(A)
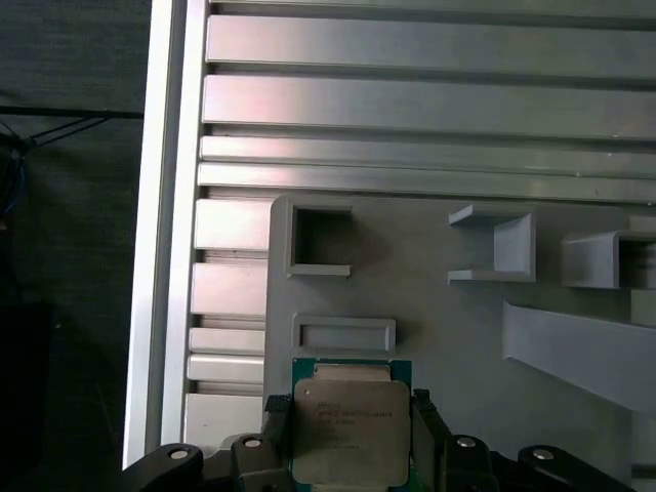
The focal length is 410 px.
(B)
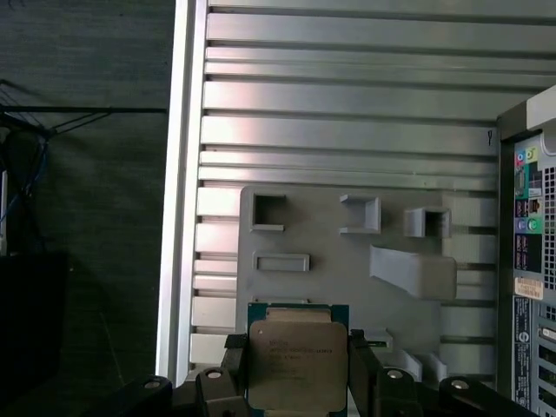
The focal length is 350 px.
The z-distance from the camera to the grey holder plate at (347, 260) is 368 millimetres.
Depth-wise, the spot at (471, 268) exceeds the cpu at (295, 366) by 226 millimetres.
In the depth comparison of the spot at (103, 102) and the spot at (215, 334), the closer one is the spot at (215, 334).
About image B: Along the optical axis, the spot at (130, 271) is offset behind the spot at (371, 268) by 853 millimetres.
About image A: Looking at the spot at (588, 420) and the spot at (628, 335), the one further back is the spot at (588, 420).
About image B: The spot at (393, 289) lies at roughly 367 millimetres from the camera.
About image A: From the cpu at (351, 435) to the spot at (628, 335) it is 104 millimetres.
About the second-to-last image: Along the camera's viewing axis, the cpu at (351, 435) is 147 millimetres out.
